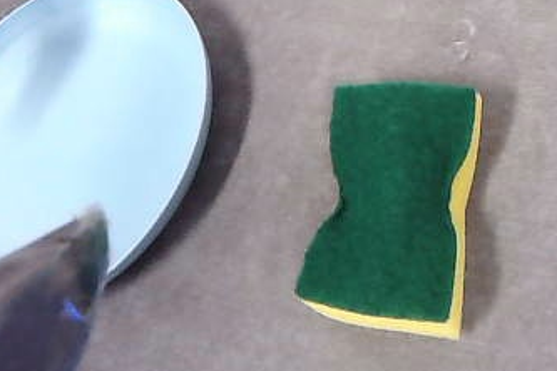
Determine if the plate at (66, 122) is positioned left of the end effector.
Yes.
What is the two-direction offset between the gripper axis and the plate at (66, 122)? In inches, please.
6.4 in left, 4.3 in down.
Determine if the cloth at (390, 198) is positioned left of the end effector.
No.
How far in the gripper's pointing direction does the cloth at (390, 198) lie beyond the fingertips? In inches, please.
Around 6.3 in.
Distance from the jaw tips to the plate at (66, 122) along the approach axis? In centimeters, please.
Around 29.3 cm.
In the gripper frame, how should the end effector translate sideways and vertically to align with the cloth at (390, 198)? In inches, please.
0.8 in right, 3.3 in down.
